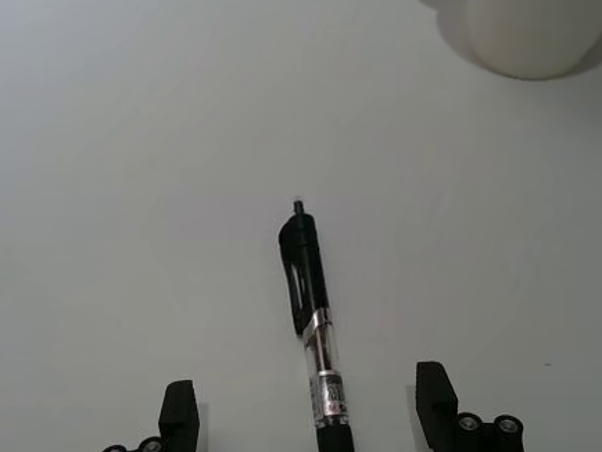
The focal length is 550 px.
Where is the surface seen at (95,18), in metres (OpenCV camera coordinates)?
(-0.120, -0.121, 0.310)

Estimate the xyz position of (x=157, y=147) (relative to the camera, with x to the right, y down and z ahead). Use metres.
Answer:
(-0.068, -0.037, 0.257)

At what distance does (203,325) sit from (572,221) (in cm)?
15.5

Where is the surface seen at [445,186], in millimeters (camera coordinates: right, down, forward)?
(63, -17, 239)

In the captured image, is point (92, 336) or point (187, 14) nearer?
point (92, 336)

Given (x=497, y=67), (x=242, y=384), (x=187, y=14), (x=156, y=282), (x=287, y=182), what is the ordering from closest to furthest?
(x=242, y=384) → (x=156, y=282) → (x=287, y=182) → (x=497, y=67) → (x=187, y=14)

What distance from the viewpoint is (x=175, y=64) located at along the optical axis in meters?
0.287

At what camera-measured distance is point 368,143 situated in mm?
253

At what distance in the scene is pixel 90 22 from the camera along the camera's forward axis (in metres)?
0.308

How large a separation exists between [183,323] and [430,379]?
93 mm

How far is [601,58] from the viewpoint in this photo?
275mm

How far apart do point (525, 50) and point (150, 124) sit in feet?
0.598

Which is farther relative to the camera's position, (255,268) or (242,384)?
(255,268)

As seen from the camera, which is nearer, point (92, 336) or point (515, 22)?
point (92, 336)

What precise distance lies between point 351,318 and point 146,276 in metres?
0.084

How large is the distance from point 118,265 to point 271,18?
0.166m

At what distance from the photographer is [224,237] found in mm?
229

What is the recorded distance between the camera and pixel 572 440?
184 mm

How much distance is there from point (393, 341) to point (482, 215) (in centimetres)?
6.8

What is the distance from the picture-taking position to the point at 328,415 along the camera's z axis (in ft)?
0.610

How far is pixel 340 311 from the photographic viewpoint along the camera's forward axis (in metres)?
0.210

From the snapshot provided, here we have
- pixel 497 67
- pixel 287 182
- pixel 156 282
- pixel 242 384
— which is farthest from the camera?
pixel 497 67

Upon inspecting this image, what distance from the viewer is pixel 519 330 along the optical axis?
0.204 m
